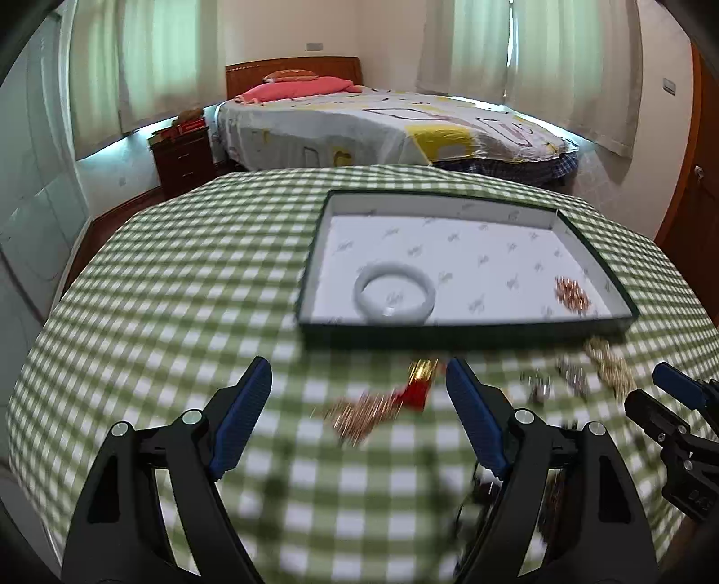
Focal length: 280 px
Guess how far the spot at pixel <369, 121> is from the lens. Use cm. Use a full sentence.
The spot at pixel <369, 121> lies at roughly 57.2 cm from the camera.
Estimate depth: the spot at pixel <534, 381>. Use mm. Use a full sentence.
Along the camera's viewing axis, the spot at pixel <534, 381> is 174 mm out.
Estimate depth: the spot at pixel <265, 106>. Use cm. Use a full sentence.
Seen from the camera, the spot at pixel <265, 106> lies at a depth of 124.7 cm.
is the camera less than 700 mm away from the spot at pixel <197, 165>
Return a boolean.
False
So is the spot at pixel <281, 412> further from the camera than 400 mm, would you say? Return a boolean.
False
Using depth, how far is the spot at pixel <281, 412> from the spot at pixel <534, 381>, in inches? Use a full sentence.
The spot at pixel <281, 412> and the spot at pixel <534, 381> sit about 7.3 in from each other.
